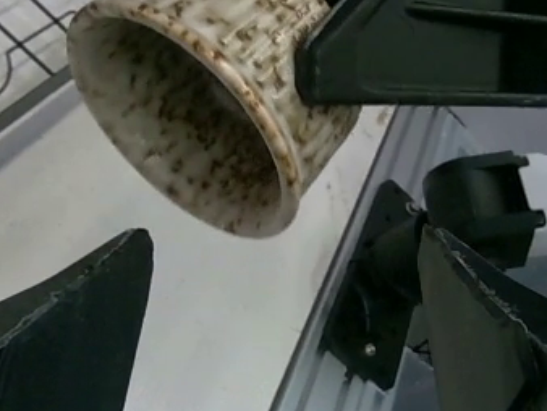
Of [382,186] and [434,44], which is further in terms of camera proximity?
[382,186]

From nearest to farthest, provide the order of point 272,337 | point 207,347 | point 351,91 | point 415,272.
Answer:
point 351,91
point 207,347
point 272,337
point 415,272

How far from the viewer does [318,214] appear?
21.08 inches

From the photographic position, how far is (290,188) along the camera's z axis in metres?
0.14

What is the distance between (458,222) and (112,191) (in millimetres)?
236

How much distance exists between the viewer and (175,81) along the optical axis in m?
0.17

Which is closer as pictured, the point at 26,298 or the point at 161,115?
the point at 26,298

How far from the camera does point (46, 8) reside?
425mm

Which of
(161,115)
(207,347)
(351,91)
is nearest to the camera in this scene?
(351,91)

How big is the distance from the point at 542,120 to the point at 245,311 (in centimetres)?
46.2

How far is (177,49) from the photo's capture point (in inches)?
6.79

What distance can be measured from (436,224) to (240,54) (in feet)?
1.15

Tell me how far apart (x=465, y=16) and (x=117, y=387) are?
122 millimetres

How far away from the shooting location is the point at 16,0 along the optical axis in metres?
0.41

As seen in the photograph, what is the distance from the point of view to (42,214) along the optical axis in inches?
15.21

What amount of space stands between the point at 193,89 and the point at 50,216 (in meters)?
0.24

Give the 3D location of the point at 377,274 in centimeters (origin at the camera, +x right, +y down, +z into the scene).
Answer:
(8.4, 5.5, 50.8)

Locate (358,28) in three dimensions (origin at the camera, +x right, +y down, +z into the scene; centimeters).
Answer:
(2.0, -4.1, 14.2)

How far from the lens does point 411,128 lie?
68.1 cm

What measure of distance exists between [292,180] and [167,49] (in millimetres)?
58

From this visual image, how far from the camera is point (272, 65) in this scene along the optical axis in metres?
0.14

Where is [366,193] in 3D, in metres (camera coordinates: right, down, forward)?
(0.087, -0.012, 0.587)

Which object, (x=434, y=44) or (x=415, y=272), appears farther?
(x=415, y=272)
